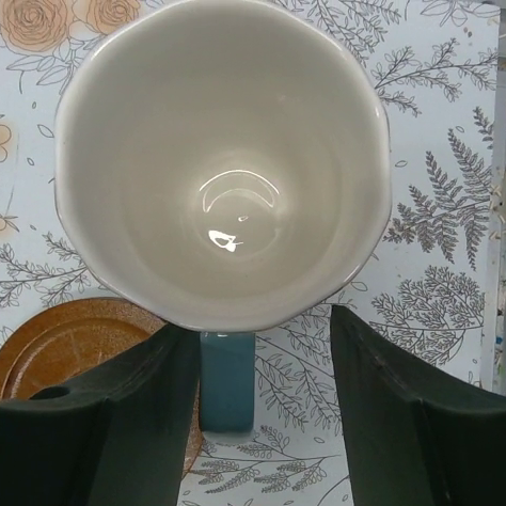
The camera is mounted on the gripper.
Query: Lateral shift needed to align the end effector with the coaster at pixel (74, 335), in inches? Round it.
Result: 4 inches left
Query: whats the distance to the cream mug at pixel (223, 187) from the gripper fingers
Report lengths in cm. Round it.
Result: 5 centimeters
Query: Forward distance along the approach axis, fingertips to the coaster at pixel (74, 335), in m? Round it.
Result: 0.02 meters
